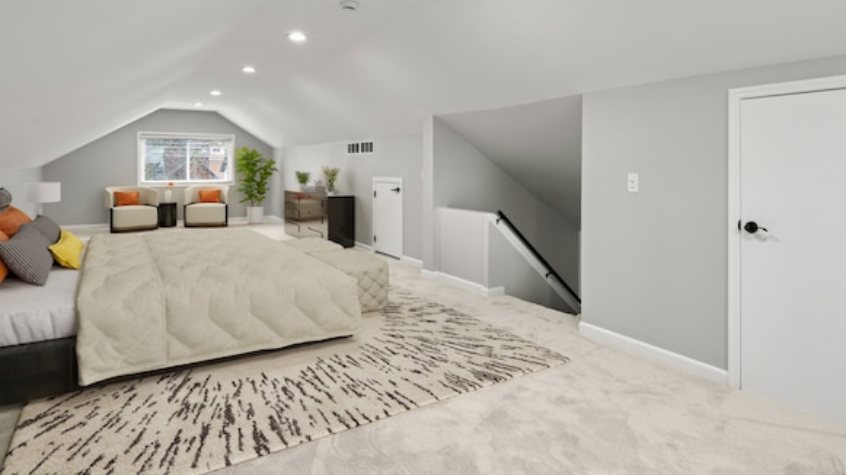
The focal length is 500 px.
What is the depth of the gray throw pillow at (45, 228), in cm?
376.0
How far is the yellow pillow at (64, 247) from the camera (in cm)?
343.3
